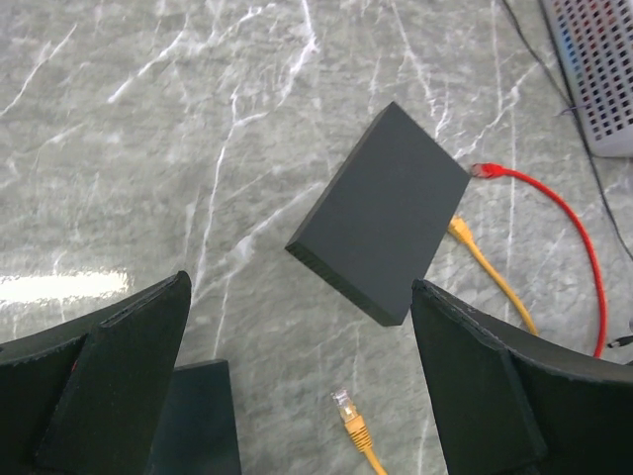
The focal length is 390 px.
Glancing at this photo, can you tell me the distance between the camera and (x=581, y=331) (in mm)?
403

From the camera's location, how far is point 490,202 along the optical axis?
38.8 cm

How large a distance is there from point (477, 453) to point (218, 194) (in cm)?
22.4

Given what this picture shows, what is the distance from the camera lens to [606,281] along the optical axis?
17.46 inches

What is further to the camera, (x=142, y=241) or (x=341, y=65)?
(x=341, y=65)

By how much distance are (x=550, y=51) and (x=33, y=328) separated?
2.056 ft

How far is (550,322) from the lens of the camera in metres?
0.386

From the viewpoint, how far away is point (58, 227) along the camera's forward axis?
0.224 metres

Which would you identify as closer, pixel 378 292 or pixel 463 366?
pixel 463 366

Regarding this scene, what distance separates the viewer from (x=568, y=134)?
1.574 feet

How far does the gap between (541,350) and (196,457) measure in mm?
192

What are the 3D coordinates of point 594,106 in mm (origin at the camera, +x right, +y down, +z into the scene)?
(340, -162, 464)

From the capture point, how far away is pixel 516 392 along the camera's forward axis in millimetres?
72

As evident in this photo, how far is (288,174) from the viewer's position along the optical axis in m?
0.297

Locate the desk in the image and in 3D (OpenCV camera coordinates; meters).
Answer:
(149,118), at (-0.112, -0.083, 0.262)

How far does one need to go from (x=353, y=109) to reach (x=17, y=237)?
0.860 feet

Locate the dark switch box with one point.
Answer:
(381,212)

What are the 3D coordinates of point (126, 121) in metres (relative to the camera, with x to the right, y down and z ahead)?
(-0.125, -0.079, 0.254)

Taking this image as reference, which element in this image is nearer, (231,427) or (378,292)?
(231,427)
